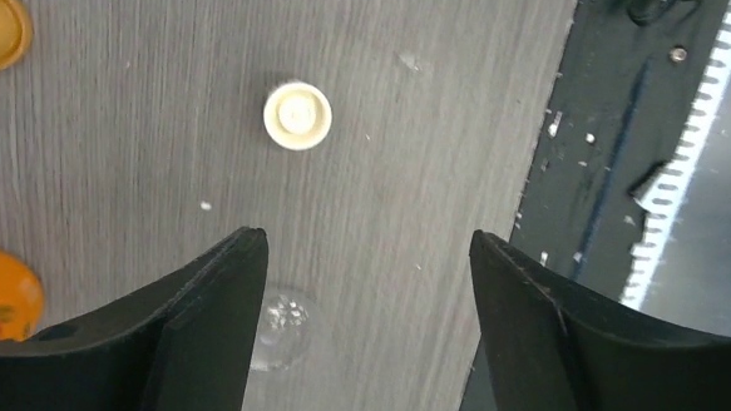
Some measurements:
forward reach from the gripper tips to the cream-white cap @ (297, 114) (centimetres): 10
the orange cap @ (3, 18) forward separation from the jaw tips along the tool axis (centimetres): 11
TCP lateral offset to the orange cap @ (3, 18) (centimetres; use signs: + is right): -16
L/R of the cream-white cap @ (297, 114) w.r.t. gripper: left
